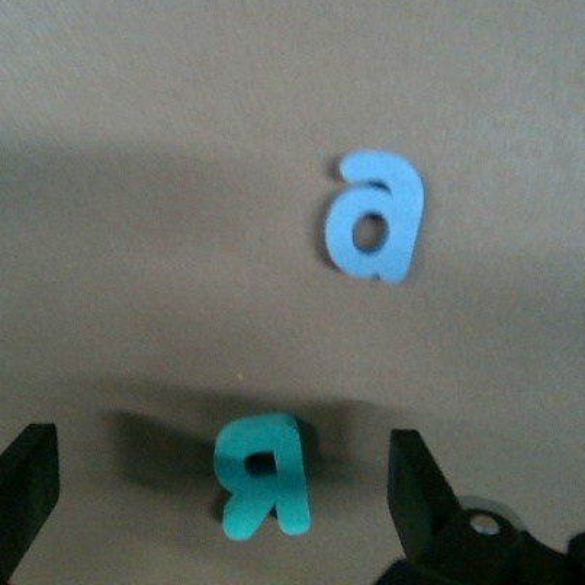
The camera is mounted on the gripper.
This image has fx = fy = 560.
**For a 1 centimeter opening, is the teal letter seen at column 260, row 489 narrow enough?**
No.

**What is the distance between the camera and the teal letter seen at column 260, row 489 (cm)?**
16.0 centimeters.

